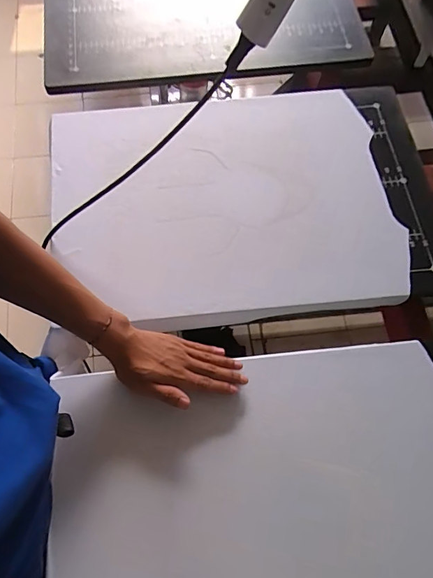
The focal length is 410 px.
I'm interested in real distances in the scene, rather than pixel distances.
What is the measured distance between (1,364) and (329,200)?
53.7cm

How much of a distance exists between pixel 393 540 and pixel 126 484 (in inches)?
12.64

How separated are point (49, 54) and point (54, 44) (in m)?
0.03

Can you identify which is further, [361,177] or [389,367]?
[361,177]

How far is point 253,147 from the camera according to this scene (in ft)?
2.39

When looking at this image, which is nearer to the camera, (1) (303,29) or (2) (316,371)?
(2) (316,371)

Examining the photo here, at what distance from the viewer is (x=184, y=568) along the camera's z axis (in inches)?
17.31

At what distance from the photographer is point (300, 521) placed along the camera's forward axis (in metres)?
0.47

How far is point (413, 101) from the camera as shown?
189.5 centimetres

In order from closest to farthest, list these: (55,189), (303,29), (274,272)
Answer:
1. (274,272)
2. (55,189)
3. (303,29)

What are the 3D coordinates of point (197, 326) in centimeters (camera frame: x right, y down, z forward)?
(-3.1, 6.1, 60.8)

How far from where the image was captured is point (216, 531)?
1.509ft

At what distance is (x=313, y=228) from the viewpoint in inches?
26.23

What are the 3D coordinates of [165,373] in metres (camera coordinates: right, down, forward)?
(-0.066, 0.107, 0.492)

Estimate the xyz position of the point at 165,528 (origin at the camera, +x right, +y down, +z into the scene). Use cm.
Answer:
(-6.2, 29.1, 46.0)

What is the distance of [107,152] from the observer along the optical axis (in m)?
0.71

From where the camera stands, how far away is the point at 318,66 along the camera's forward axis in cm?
85.2

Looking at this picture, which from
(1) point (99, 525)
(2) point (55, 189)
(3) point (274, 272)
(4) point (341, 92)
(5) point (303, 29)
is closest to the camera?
(1) point (99, 525)

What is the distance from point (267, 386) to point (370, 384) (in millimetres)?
130

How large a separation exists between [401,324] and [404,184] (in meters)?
0.23

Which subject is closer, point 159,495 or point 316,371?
point 159,495

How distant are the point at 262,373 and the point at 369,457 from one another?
163 millimetres

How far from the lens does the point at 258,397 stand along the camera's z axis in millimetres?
534
